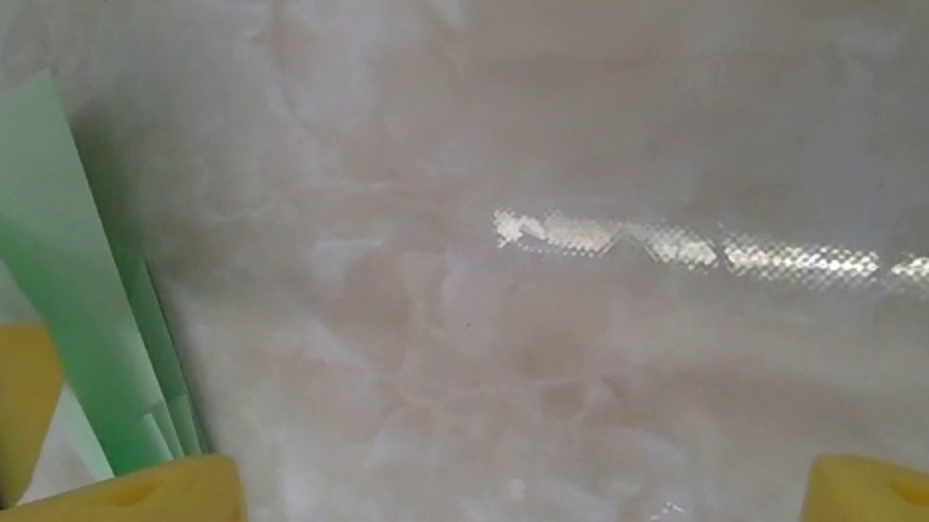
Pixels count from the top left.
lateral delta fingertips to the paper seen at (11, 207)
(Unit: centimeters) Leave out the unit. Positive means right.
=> -13.4
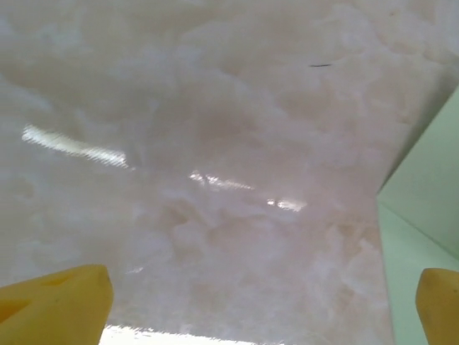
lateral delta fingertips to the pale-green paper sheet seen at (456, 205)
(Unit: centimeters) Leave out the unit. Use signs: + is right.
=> 12.3
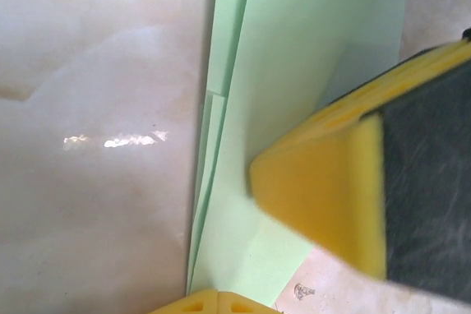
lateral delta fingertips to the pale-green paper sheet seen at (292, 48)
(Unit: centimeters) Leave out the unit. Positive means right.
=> 2.3
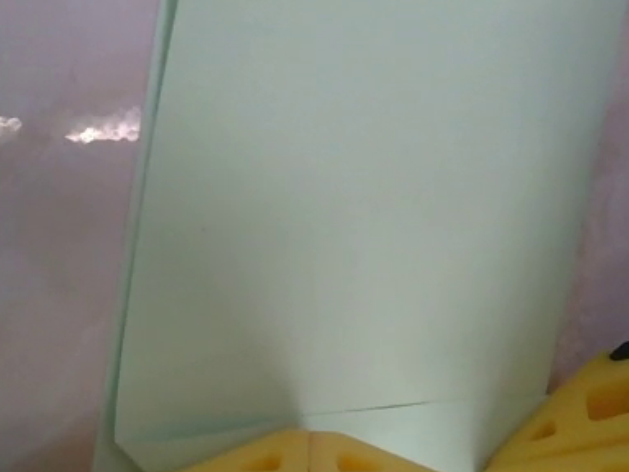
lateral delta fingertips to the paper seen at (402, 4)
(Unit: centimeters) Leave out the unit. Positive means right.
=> 1.3
